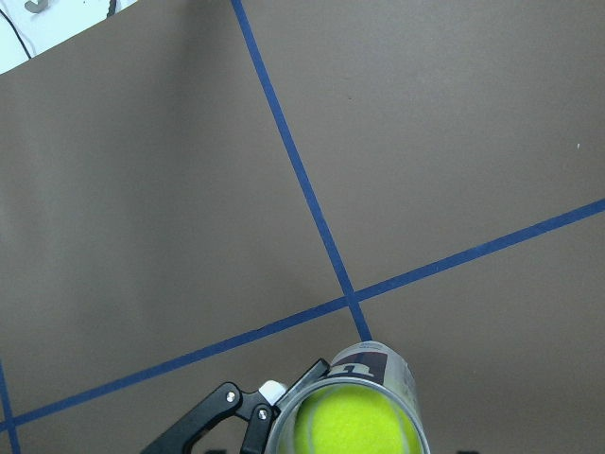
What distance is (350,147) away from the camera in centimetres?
43.4

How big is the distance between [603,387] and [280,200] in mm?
329

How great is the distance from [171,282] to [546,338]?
0.360m

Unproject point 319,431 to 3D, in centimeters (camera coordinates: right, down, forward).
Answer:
(0.8, 10.2, 21.6)

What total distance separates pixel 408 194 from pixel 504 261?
0.342 ft

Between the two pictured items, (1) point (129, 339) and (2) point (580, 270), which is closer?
(2) point (580, 270)

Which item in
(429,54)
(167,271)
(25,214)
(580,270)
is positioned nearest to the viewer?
(580,270)

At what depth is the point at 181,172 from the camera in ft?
1.538

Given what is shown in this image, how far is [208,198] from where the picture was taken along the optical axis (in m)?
0.459

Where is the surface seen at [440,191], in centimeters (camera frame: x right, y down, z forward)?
(12.9, -3.2, 41.1)

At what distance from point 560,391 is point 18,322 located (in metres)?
0.554

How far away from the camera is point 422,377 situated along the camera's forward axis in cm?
39.5

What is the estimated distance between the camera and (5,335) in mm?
491

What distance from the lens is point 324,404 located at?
0.219 meters

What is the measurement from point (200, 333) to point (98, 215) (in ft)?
0.581

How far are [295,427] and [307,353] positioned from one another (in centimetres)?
19.9

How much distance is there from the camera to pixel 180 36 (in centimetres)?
48.8

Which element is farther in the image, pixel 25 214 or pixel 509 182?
pixel 25 214

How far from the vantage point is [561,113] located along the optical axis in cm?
39.7

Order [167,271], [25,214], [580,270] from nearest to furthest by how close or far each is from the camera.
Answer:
[580,270] → [167,271] → [25,214]

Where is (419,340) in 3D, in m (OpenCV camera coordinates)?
(0.107, 0.105, 0.399)

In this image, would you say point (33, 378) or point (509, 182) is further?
point (33, 378)

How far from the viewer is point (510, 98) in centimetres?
40.7
